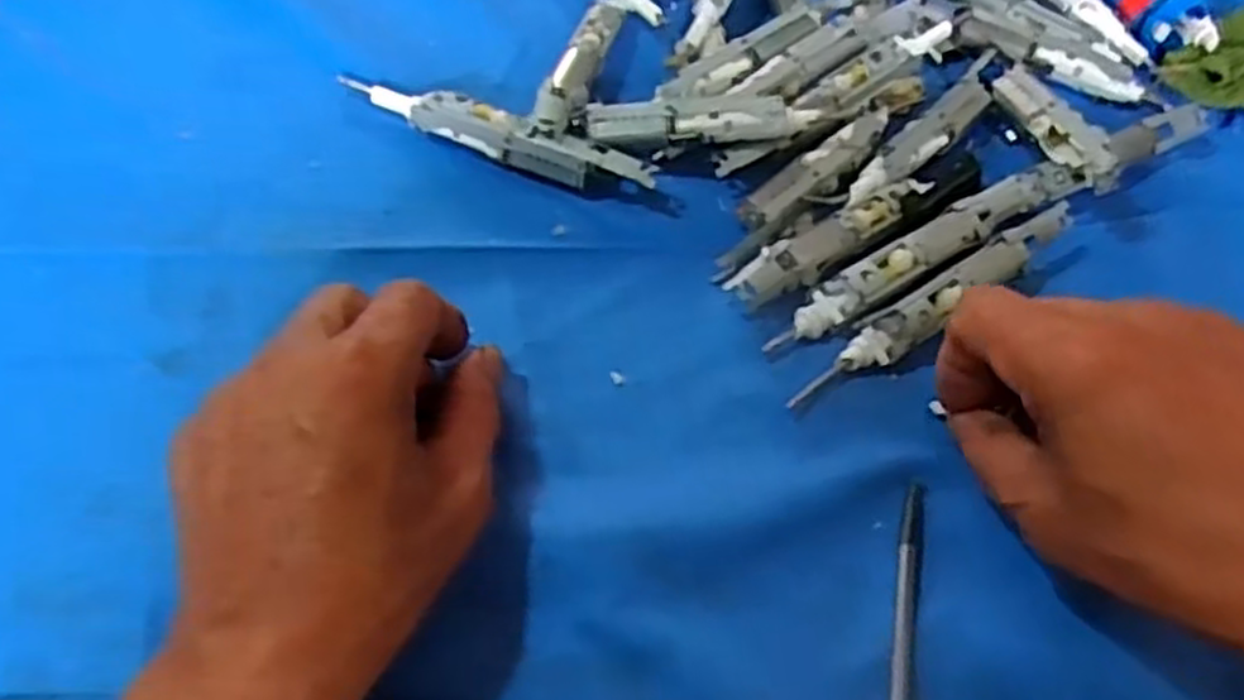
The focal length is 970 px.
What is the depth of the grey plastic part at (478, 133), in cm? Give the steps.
Opposite edges: (340, 76), (654, 188)
Real size ≈ 14.3 cm
Apparent size = √((654 - 340)² + (188 - 76)²) = 333 px
Depth = focal length × real size / apparent size = 970 × 14.3 / 333 = 41.7 cm
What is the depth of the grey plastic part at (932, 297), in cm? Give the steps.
Opposite edges: (788, 401), (1070, 218)
Real size ≈ 13.0 cm
Apparent size = √((1070 - 788)² + (401 - 218)²) = 336 px
Depth = focal length × real size / apparent size = 970 × 13.0 / 336 = 37.5 cm
